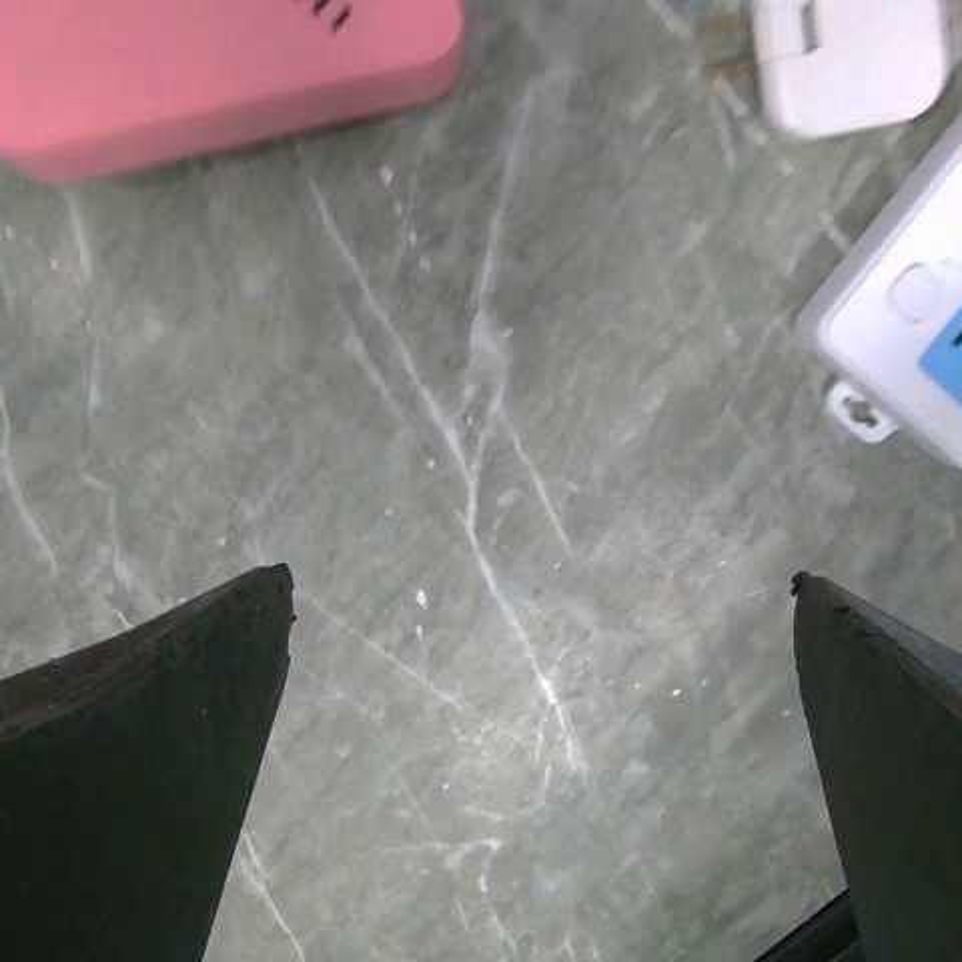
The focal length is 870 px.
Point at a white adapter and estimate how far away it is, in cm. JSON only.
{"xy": [850, 55], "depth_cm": 26.6}
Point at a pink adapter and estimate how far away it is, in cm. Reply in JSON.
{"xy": [107, 85], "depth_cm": 22.7}
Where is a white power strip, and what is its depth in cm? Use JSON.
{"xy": [950, 329], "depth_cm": 27.3}
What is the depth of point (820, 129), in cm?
27.0
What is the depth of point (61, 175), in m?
0.244
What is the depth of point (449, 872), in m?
0.340
